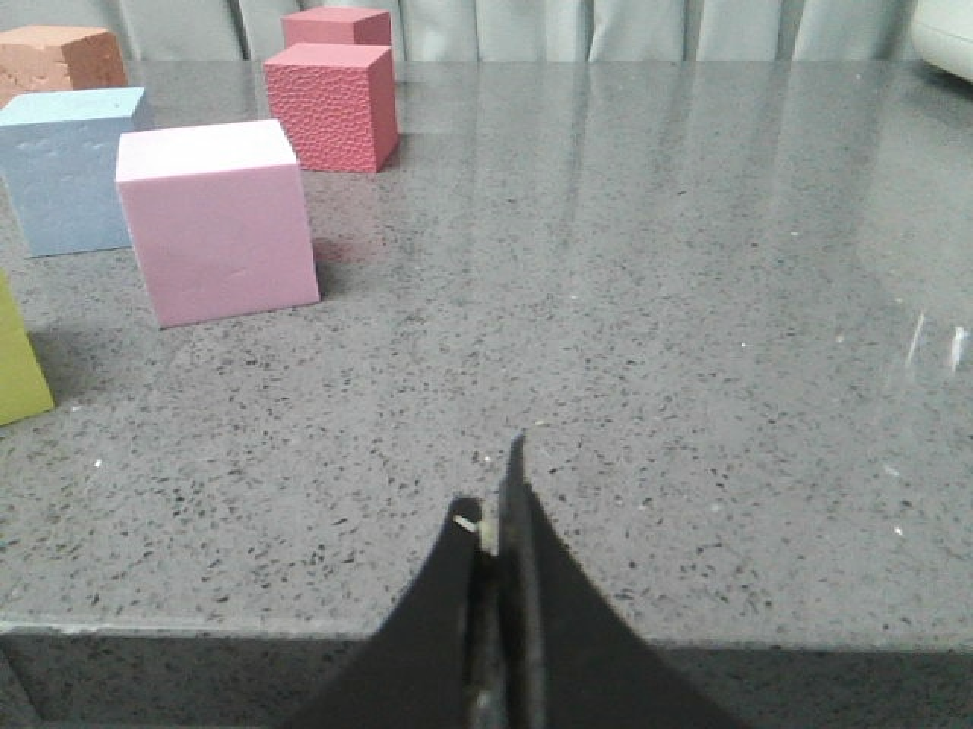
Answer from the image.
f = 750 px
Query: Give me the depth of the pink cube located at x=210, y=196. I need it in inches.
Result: The camera is 10.7 in from the pink cube located at x=210, y=196.
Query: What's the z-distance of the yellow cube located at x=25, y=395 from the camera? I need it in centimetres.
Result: I'd estimate 24.0 cm.
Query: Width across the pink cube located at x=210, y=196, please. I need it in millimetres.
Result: I'd estimate 61 mm.
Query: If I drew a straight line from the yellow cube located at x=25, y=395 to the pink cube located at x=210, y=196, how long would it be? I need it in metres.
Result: My estimate is 0.090 m.
